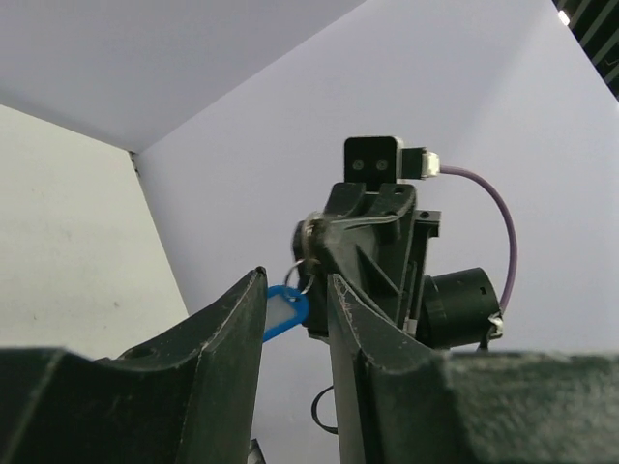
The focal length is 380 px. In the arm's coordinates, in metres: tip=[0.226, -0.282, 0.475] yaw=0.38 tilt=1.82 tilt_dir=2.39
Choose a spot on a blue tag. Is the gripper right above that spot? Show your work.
Blue tag: pixel (286, 304)
Spot straight below the gripper: (281, 286)
Error right in the image ≈ 0.007 m
Error up in the image ≈ -0.002 m
Image right, in the arm's axes = (cos(yaw), sin(yaw)) = (cos(0.38), sin(0.38)) = (0.929, 0.371)
Image up, in the arm's axes = (-sin(yaw), cos(yaw)) = (-0.371, 0.929)
Move = error right * image right + error up * image up = 0.007 * (0.929, 0.371) + (-0.002) * (-0.371, 0.929) = (0.007, 0.001) m
Target = tip + move = (0.226, -0.282) + (0.007, 0.001) = (0.233, -0.281) m
Distance to move = sqrt(0.007^2 + 0.001^2) = 0.007 m
Lined up (within 0.02 m)? 0.007 < 0.02, so yes
